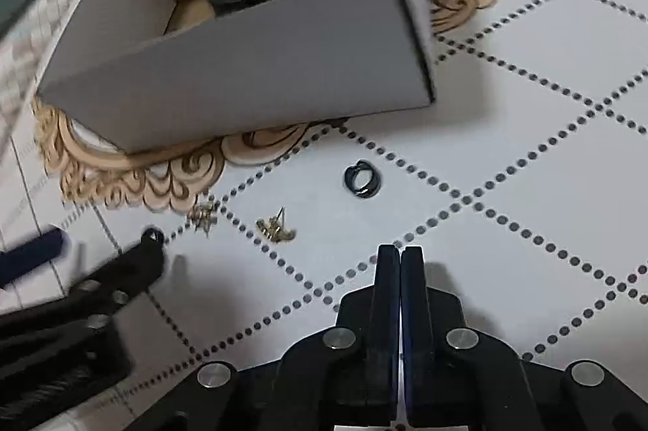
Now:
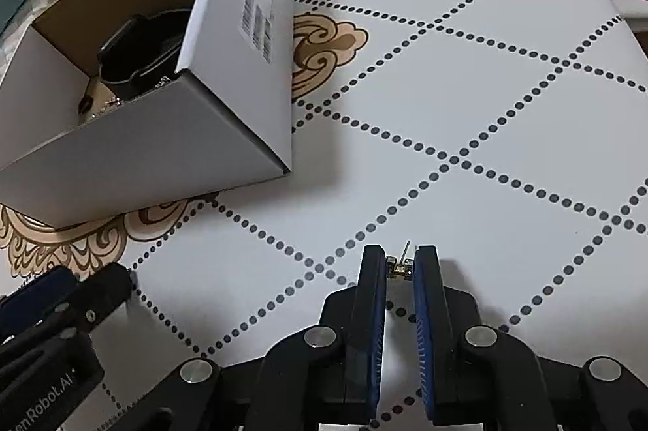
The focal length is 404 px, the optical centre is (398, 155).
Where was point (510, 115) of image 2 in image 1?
[645, 74]
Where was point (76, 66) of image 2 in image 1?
out of view
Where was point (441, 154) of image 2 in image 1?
[587, 100]
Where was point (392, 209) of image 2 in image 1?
[543, 147]
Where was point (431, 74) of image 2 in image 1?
[572, 28]
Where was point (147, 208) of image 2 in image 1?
[254, 132]
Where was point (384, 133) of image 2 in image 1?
[531, 75]
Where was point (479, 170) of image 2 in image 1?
[620, 119]
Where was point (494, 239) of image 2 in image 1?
[636, 184]
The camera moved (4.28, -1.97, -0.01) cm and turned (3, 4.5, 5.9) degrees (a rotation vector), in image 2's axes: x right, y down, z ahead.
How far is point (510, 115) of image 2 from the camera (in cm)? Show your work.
Same point in image 1: (645, 74)
Lens distortion: too large to triangulate
Depth by eye: about 14.8 cm
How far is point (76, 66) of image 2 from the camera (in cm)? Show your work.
Same point in image 1: out of view, so can't triangulate
Depth by eye: about 21.1 cm
